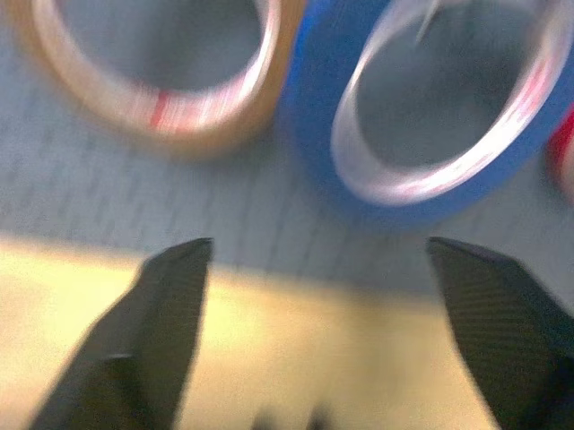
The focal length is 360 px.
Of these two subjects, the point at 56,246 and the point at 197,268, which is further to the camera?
the point at 56,246

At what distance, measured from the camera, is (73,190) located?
23.2 centimetres

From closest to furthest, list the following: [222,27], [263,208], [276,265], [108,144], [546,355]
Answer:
[546,355], [222,27], [108,144], [263,208], [276,265]

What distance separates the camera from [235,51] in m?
0.161

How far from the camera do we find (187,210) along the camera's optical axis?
0.238 meters

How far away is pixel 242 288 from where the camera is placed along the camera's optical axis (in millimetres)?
282

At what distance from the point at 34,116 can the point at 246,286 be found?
18.0 cm

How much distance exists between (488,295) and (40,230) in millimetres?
294

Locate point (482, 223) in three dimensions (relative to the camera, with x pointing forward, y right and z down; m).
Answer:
(0.229, 0.130, 0.006)

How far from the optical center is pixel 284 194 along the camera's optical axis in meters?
0.224

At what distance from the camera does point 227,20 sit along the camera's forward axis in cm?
15.2

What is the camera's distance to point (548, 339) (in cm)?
6.0

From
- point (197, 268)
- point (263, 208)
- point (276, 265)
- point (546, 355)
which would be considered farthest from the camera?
point (276, 265)

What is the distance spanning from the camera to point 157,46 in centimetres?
16.2

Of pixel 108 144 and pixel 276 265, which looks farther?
pixel 276 265

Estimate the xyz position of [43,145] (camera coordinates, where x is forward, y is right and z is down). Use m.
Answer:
(0.208, -0.142, -0.041)

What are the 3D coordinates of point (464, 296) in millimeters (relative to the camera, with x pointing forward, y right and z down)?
(86, 44, 20)

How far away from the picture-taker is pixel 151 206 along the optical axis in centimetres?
23.8

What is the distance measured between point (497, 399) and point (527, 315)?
2.1 centimetres

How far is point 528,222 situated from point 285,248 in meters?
0.162

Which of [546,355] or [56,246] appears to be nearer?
[546,355]

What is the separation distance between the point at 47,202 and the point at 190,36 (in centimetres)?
16.4

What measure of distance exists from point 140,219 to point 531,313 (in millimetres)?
234
